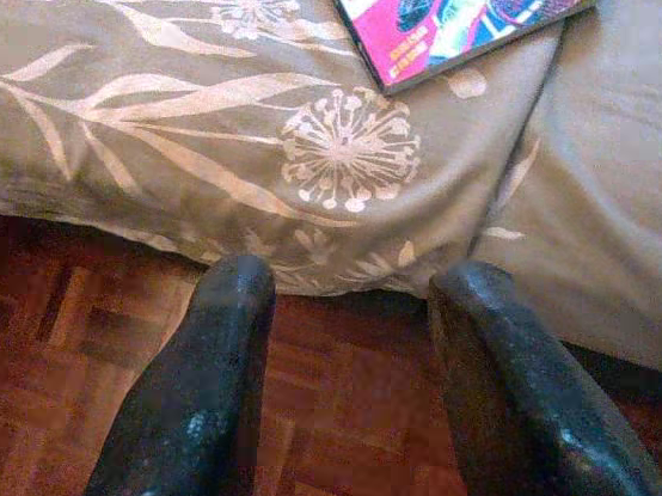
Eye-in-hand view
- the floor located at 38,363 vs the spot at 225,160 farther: the floor located at 38,363
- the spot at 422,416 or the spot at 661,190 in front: the spot at 661,190
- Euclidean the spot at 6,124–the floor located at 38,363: 20.8in
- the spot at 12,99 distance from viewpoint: 12.3in
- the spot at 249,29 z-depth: 11.7in
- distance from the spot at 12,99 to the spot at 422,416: 22.6in
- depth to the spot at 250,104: 11.5in
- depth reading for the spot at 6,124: 12.5in
